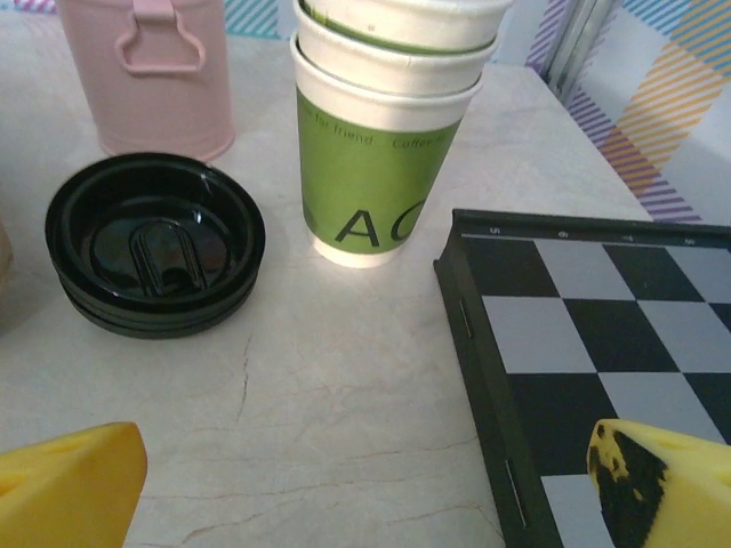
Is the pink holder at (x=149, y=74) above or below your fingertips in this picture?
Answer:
Above.
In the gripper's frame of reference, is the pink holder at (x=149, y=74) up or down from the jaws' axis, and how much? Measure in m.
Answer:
Up 0.063 m.
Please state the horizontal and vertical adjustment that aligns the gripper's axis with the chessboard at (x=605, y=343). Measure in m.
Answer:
Right 0.106 m, down 0.041 m.
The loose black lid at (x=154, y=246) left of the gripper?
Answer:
Yes.
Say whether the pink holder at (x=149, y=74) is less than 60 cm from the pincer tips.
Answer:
Yes.
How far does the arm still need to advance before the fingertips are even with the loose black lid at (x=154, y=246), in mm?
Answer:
128 mm.
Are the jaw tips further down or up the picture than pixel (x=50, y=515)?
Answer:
Up.
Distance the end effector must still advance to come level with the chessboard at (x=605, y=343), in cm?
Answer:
9.5 cm.
